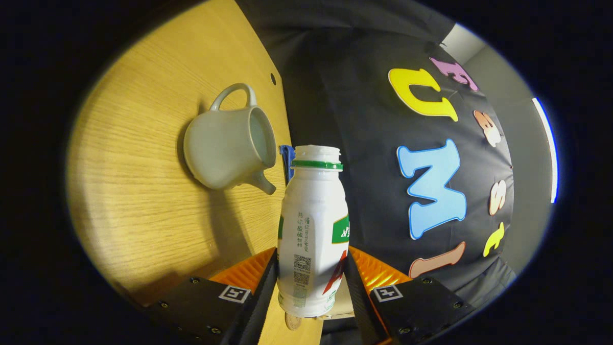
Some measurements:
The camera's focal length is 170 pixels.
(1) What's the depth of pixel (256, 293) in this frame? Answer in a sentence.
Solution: From where the picture was taken, pixel (256, 293) is about 6.3cm away.
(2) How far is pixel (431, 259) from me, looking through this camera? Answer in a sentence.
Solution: Pixel (431, 259) lies at roughly 40.1cm from the camera.
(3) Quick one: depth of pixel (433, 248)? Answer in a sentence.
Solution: The distance from the camera to pixel (433, 248) is 40.3cm.
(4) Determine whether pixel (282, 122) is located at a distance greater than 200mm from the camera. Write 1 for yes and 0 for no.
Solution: 1
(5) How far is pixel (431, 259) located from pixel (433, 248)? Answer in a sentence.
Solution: The 3D distance between pixel (431, 259) and pixel (433, 248) comes to 6.4cm.
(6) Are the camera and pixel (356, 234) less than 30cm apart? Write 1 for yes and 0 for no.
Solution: 0
